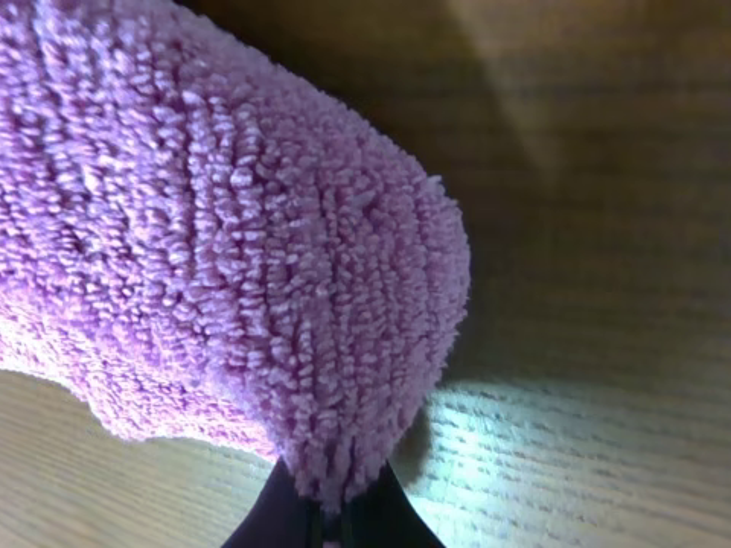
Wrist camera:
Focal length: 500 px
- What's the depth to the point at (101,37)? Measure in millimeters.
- 68 millimeters from the camera.
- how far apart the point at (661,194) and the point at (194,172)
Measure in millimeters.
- The distance is about 68 millimeters.
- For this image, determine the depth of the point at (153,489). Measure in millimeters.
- It's about 144 millimeters away.
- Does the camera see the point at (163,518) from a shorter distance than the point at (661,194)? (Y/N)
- N
